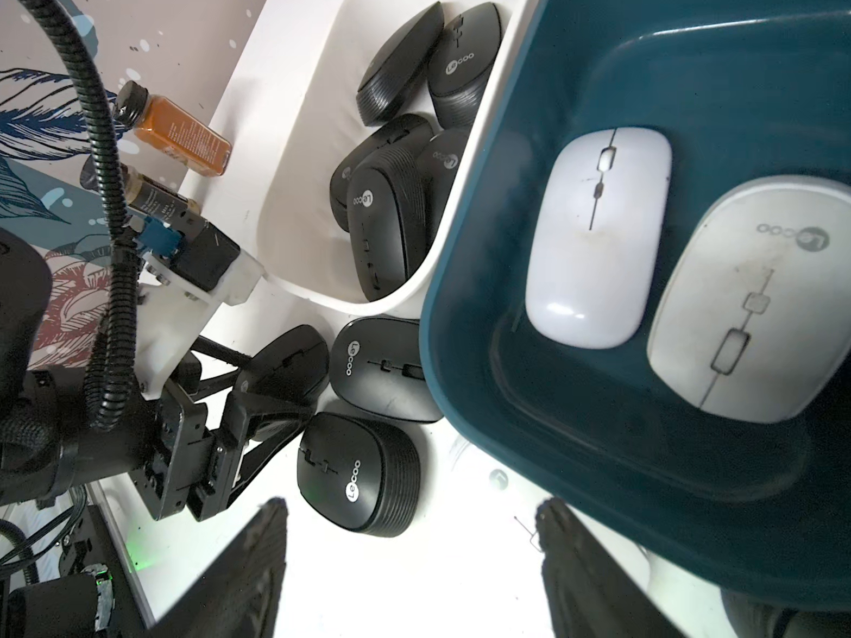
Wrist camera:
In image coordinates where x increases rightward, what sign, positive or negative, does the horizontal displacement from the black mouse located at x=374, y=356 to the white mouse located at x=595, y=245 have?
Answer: positive
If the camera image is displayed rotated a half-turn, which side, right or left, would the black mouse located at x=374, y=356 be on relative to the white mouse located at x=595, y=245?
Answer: right
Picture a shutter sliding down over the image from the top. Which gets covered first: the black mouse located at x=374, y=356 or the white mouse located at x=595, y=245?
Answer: the white mouse
